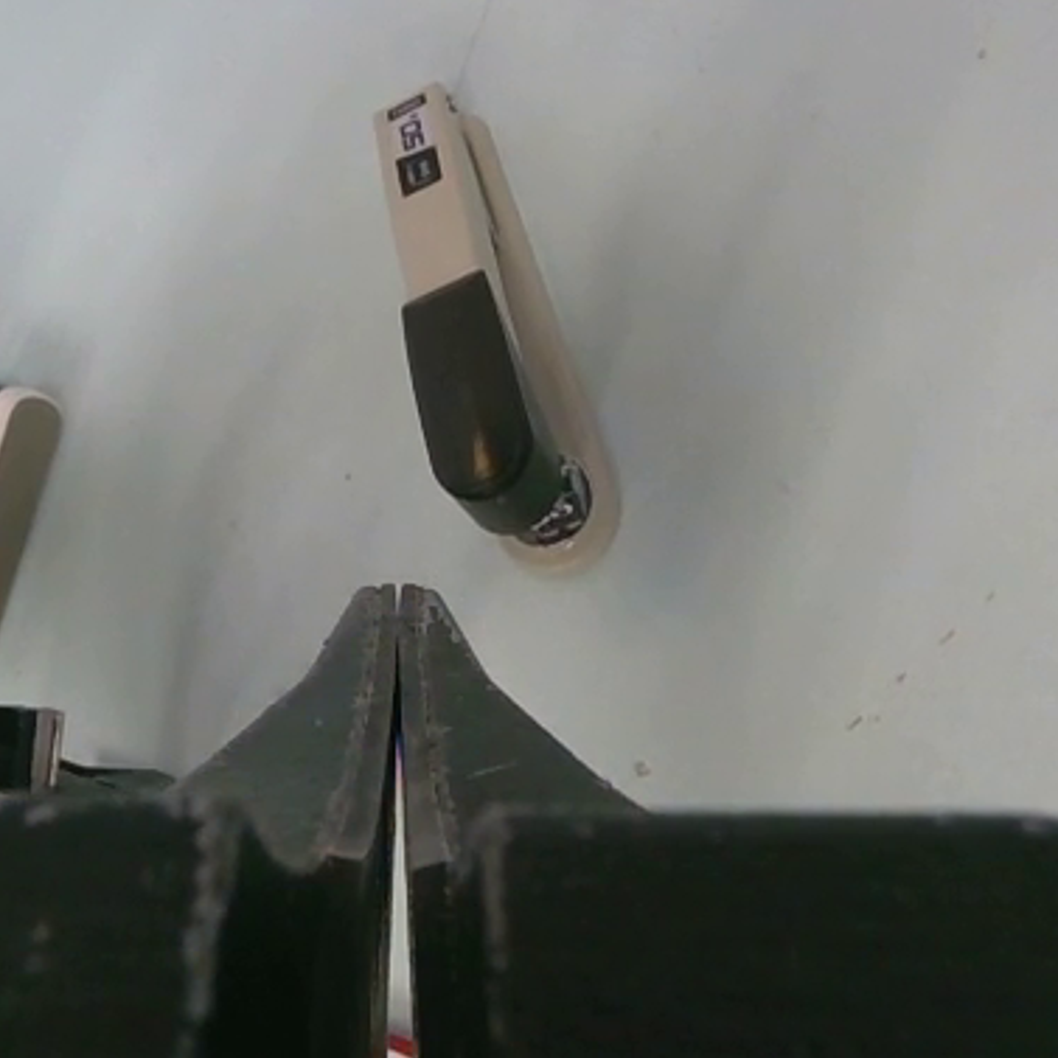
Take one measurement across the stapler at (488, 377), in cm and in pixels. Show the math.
True span ≈ 14.9 cm
Endpoints: (392, 108), (557, 567)
Apparent span = √((557 − 392)² + (567 − 108)²) = 488 px
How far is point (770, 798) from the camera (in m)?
0.28
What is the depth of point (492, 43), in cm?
36.6
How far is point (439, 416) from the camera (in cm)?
27.7
